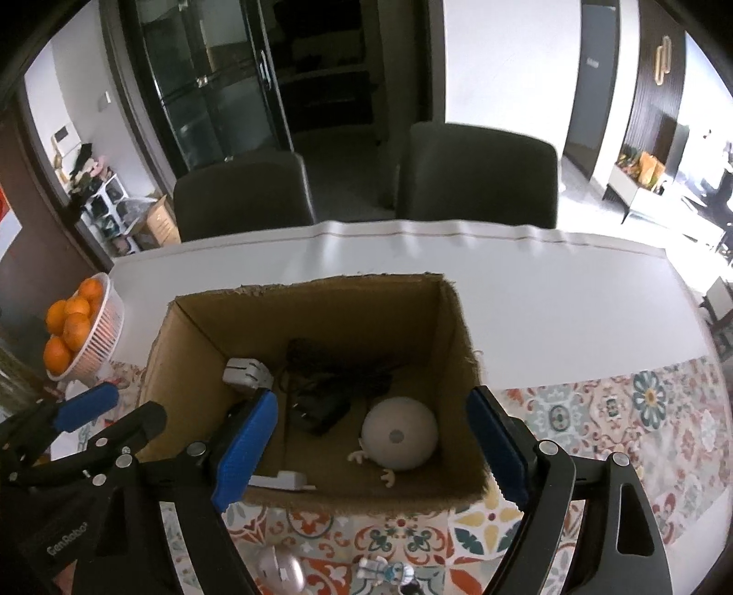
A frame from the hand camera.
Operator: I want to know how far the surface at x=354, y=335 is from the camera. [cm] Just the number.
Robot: 24.7
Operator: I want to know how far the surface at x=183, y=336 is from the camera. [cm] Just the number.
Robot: 21.7
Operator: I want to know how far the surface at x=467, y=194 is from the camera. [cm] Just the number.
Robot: 57.0
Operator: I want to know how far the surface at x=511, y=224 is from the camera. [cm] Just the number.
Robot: 57.7
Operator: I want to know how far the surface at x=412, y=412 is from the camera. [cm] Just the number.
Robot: 24.6
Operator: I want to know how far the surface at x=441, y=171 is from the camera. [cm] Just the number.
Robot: 55.6
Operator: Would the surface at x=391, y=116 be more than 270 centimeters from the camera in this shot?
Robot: No
